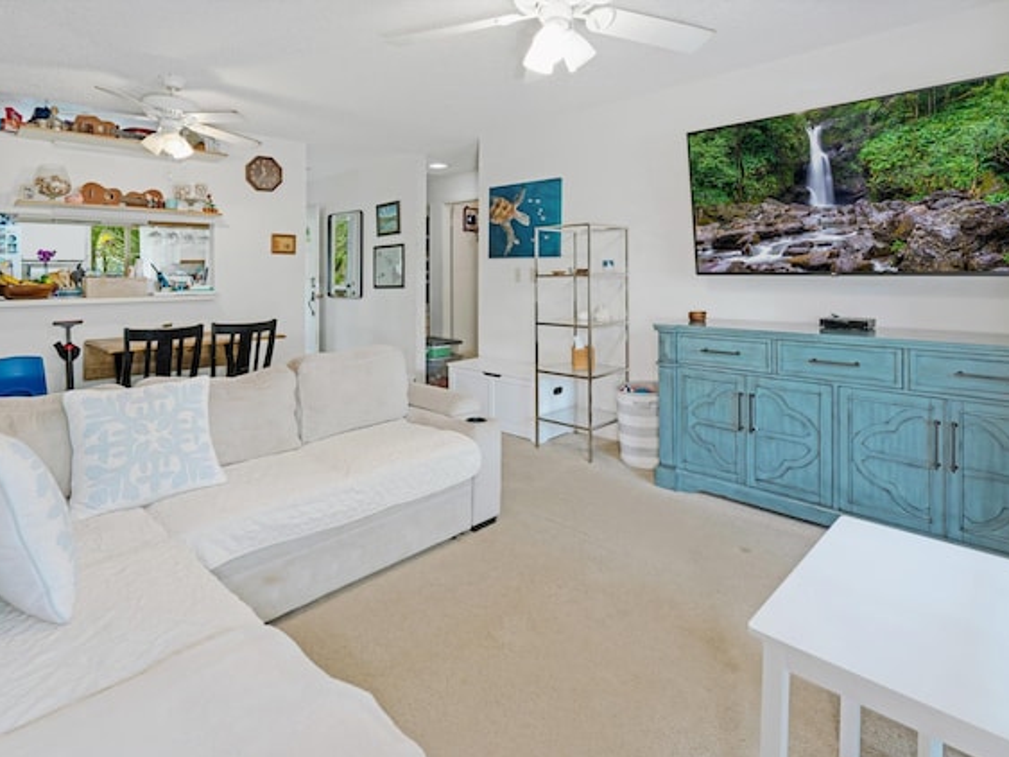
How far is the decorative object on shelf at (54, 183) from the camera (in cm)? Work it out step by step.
Edges: (32, 183), (71, 183)
True size ≈ 27.9 cm
Apparent size = 71 − 32 = 39 px
Focal length ≈ 610 px
Distance = focal length × true size / apparent size = 610 × 27.9 / 39 = 436.4 cm
